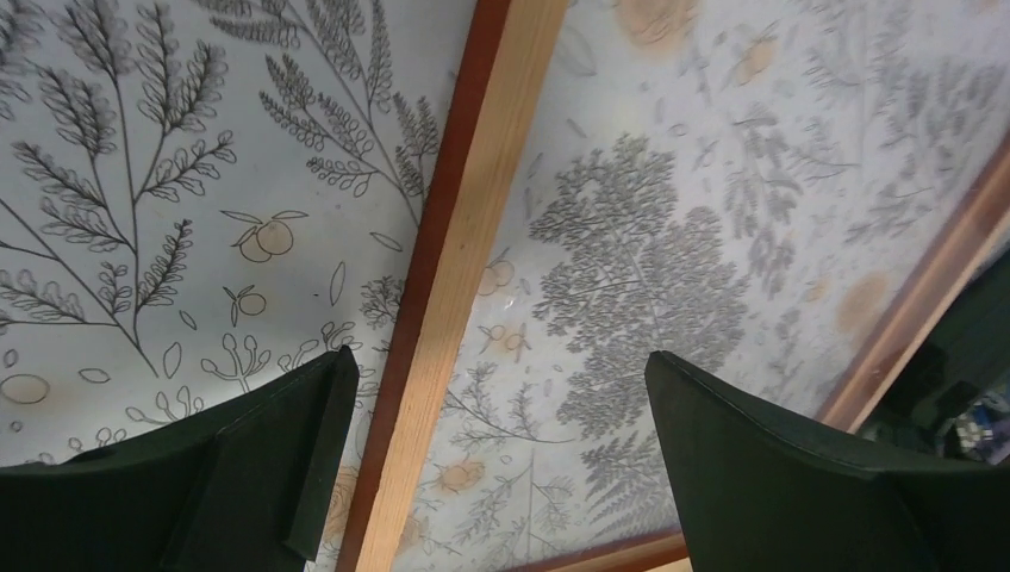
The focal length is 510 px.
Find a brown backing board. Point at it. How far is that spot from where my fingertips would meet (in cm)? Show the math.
Where the fingertips would meet: at (500, 356), depth ≈ 14.9 cm
Brown backing board: at (517, 24), depth ≈ 12.6 cm
Forward = object depth − fingertip depth = 12.6 − 14.9 = -2.3 cm
Right of the fingertips ≈ 0.5 cm
Down from the fingertips ≈ -8.5 cm
Straight-line distance = √(forward² + right² + down²) = √((-2.3)² + 0.5² + (-8.5)²) = 8.8 cm
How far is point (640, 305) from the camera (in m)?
0.210
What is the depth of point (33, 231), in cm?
11.0
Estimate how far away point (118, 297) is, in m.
0.124
